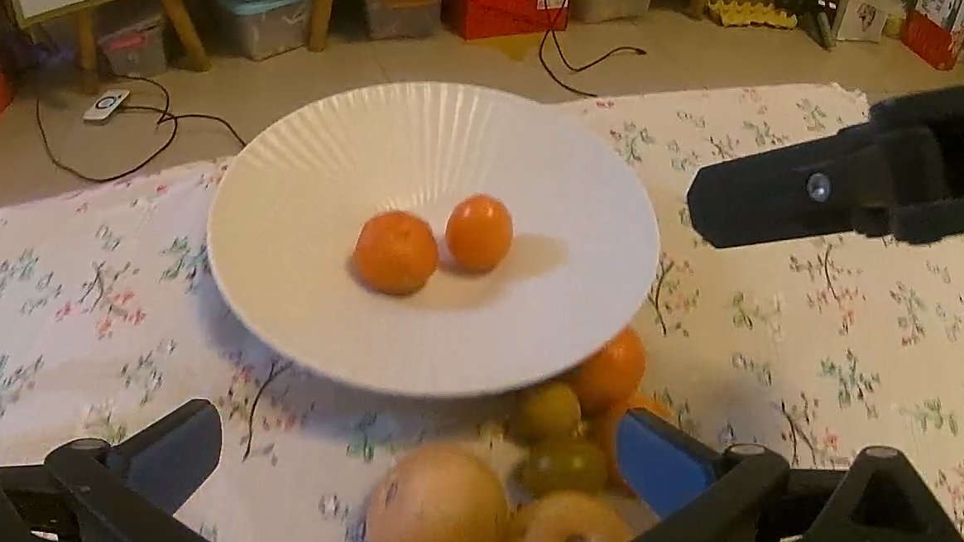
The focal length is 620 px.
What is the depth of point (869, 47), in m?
1.309
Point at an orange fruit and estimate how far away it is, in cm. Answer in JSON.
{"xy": [394, 256], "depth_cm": 27.7}
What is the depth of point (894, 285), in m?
0.298
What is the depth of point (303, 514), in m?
0.226
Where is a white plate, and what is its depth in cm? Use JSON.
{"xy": [417, 147], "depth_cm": 34.7}
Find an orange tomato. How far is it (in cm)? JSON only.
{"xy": [610, 375], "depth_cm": 24.1}
